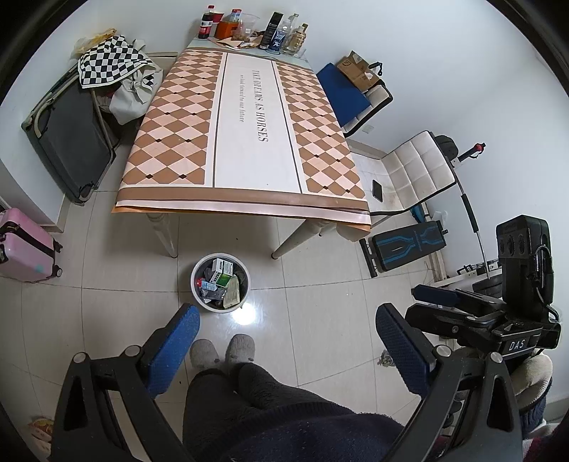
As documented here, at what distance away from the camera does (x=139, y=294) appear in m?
0.878

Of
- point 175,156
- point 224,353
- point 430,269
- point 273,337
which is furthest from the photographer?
point 430,269

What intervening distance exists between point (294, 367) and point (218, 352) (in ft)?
1.375

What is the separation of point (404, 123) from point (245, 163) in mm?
1820

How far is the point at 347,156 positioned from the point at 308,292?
0.810 meters

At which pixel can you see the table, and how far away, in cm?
[248,149], 52.7 cm

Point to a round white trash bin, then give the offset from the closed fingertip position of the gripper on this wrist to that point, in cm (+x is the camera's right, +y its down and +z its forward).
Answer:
(199, 295), offset (-36.3, 18.2, 70.5)

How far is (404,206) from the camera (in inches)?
46.56

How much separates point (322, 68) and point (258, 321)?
1.609m

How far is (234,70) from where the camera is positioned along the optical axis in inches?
25.46

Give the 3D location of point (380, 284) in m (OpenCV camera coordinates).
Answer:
(0.685, 0.309, 1.485)

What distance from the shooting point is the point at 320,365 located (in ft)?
3.626

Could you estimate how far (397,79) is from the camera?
112.0 centimetres

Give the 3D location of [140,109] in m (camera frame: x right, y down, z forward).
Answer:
(-0.718, -0.649, 0.736)

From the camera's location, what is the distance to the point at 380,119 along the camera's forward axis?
1.563 m

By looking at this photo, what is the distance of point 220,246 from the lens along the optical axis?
113.3cm

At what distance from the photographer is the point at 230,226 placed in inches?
46.96

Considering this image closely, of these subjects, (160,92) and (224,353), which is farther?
(224,353)

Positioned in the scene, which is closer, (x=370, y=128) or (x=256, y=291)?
(x=256, y=291)

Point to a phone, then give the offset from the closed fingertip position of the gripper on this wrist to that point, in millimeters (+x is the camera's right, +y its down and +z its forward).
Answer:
(376, 189), offset (511, -337, 1022)
